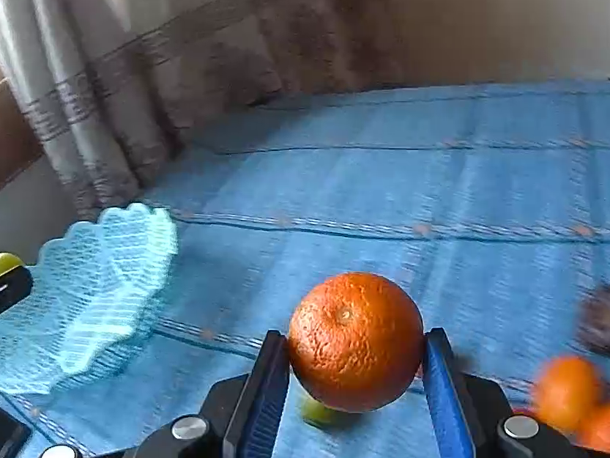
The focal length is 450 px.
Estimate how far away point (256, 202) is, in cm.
44.1
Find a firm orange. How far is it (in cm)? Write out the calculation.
Pixel: (357, 330)
Endpoints: (355, 272), (355, 412)
Size in pixels = 412 - 272 = 140 px
Actual size ≈ 3.7 cm
Distance from the camera = focal length * actual size / size in pixels = 450 * 3.7 / 140 = 11.9 cm
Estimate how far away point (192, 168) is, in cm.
52.8
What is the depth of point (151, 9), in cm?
50.8
